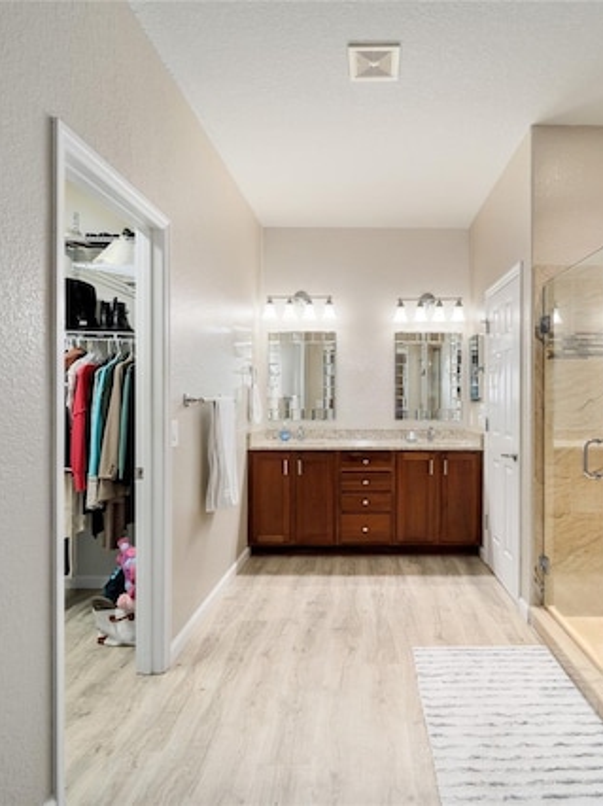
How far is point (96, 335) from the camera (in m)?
3.500
